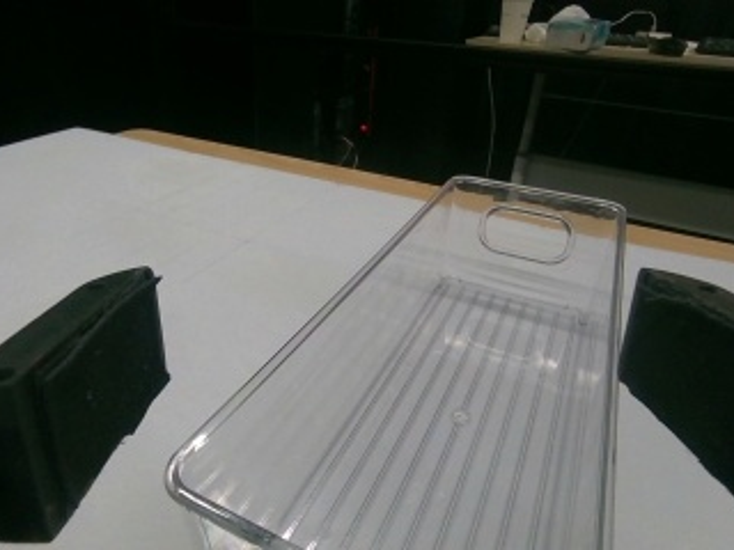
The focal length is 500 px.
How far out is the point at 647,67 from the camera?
38.27 inches

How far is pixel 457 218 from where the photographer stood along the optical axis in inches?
12.73

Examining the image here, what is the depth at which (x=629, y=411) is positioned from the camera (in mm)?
254

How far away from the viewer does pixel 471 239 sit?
12.75 inches

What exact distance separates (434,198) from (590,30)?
42.46 inches

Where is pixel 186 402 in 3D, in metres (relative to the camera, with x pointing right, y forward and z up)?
(-0.087, 0.237, -0.061)

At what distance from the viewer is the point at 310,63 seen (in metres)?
1.62

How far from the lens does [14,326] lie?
28.1 cm

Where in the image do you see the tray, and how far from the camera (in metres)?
(462, 388), 0.256 metres

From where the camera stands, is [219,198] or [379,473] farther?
[219,198]

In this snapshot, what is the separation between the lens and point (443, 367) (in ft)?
0.88

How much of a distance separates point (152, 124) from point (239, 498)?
1.61 m

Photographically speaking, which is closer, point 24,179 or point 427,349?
point 427,349

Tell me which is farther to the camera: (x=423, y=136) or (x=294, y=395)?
(x=423, y=136)

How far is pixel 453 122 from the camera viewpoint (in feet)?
5.76

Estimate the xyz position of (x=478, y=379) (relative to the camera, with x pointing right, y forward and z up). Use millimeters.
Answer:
(58, 264, -55)

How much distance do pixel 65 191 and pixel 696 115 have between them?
5.505ft

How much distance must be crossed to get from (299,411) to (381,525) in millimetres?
53
